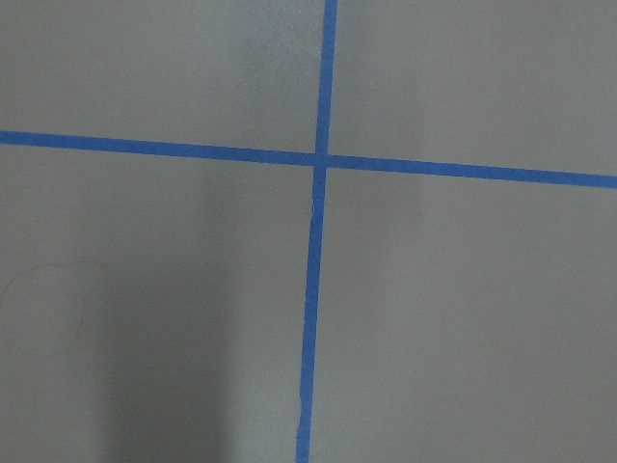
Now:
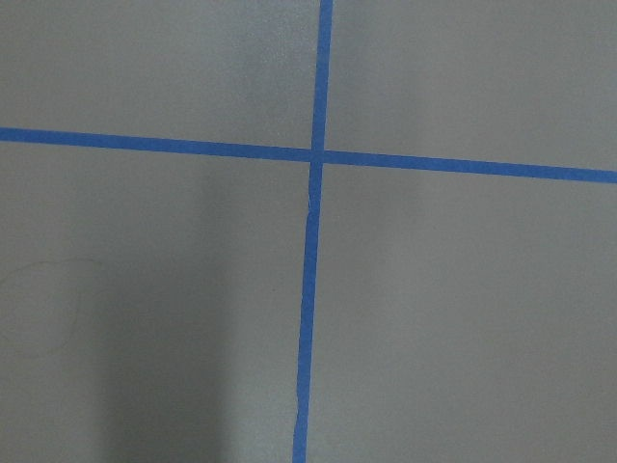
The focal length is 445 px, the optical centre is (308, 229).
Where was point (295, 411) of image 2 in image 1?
[298, 413]
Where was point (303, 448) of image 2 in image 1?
[306, 450]
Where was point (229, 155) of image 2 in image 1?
[234, 159]
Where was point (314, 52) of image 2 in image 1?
[318, 58]
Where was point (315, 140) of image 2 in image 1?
[319, 144]
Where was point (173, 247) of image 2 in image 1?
[177, 250]
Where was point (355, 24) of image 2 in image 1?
[359, 30]
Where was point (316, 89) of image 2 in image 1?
[320, 94]
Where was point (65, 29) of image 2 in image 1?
[72, 34]
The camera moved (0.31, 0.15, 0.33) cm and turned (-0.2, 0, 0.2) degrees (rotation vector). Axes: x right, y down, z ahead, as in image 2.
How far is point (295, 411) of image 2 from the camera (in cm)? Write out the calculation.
Match in image 1: (298, 413)
Lens distortion: small
Corrected for the turn = (298, 413) rotated by (0.2, 0, -0.2) degrees = (299, 411)
Parallax in x = 299 − 295 = 4 px, too small to triangulate
Depth by eye ≈ 33.7 cm
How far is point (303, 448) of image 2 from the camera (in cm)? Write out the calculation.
Match in image 1: (306, 450)
Lens distortion: small
Corrected for the turn = (306, 450) rotated by (0.2, 0, -0.2) degrees = (307, 448)
Parallax in x = 307 − 303 = 4 px, too small to triangulate
Depth by eye ≈ 33.6 cm
